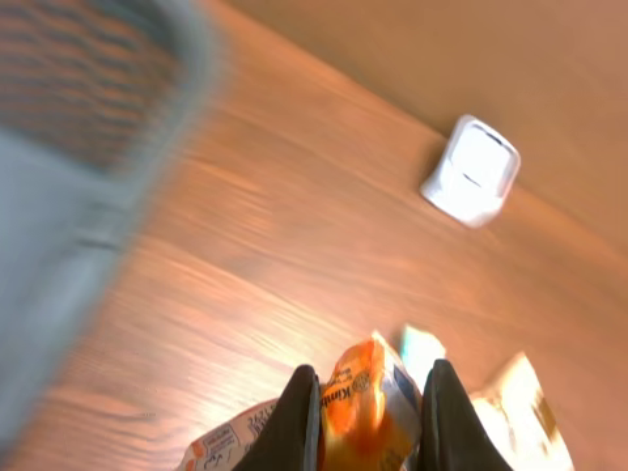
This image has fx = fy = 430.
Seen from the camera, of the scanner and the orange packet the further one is the scanner.
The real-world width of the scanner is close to 11.5cm.
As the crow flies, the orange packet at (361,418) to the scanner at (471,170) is 59.3cm.
